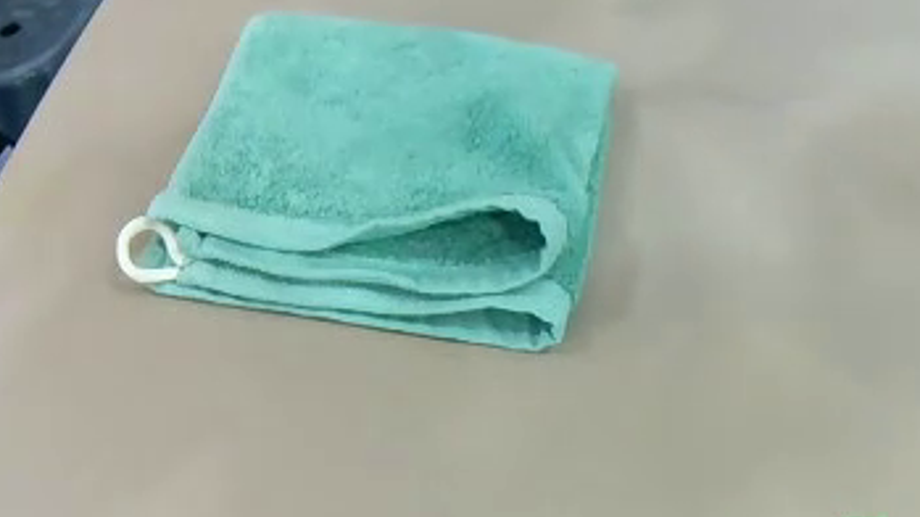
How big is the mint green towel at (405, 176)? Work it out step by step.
Actual size ≈ 18.1 cm
Edges: (192, 143), (595, 207)
Apparent size = sqrt((595 - 192)^2 + (207 - 143)^2) = 408 px
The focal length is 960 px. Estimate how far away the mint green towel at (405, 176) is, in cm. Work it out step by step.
Depth = focal length * actual size / apparent size = 960 * 18.1 / 408 = 42.6 cm
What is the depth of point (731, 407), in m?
0.37
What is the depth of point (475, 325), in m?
0.38
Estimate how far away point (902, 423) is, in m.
0.37
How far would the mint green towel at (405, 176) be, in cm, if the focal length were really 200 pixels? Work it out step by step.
Depth = focal length * actual size / apparent size = 200 * 18.1 / 408 = 8.9 cm
